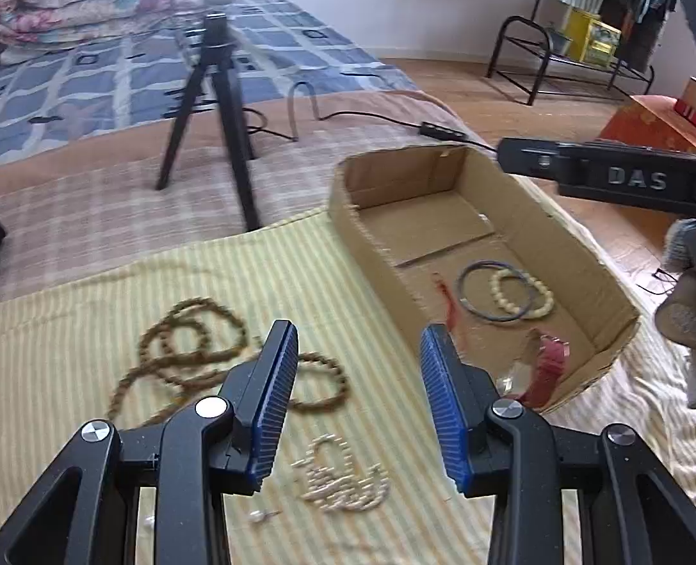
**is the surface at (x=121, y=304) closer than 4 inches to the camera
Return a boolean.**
False

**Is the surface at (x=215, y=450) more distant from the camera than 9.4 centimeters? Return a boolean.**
False

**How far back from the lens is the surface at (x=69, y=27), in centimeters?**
Roughly 65.6 centimeters

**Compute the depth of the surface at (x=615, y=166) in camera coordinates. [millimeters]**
Roughly 109 millimeters

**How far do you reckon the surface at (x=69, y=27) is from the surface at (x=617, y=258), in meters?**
Roughly 1.627 meters

